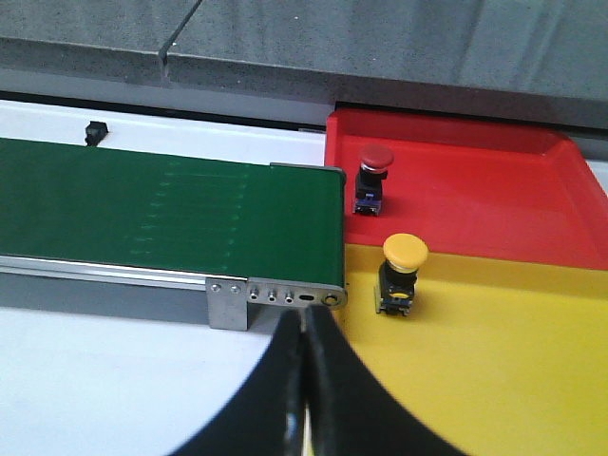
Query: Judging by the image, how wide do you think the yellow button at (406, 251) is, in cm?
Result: approximately 3.7 cm
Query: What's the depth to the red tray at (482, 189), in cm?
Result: approximately 57.9 cm
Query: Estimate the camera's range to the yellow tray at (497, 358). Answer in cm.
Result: approximately 40.7 cm
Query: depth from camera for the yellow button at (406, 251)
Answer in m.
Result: approximately 0.392 m
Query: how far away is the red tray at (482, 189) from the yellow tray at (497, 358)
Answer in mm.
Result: approximately 238 mm
